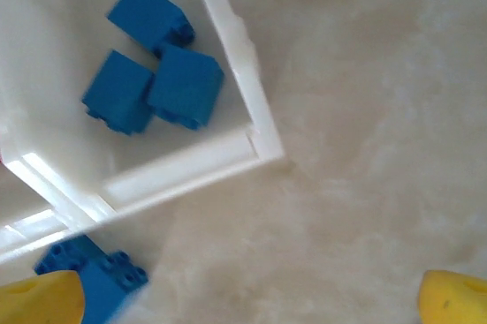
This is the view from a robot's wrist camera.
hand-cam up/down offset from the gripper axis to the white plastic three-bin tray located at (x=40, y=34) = 49 mm up
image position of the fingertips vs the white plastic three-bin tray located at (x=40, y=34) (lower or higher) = lower
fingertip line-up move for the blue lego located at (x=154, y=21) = 58 mm to the left, 55 mm up
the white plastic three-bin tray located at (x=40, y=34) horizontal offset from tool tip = 127 mm to the left
